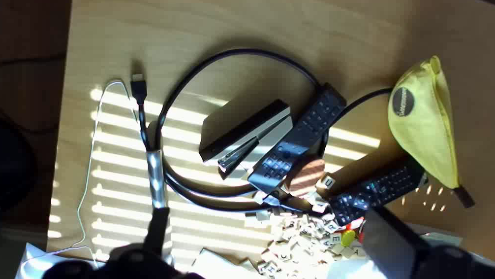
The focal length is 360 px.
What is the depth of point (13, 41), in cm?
110.3
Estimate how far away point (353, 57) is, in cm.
51.2
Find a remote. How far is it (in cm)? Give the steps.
Location: (272, 168)
Endpoints: (256, 187), (338, 92)
Span in pixels = sqrt((338 - 256)^2 + (187 - 92)^2) = 125 px
True span ≈ 17.7 cm
Distance = focal length * true span / span in pixels = 360 * 17.7 / 125 = 51.0 cm
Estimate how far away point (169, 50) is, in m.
0.475
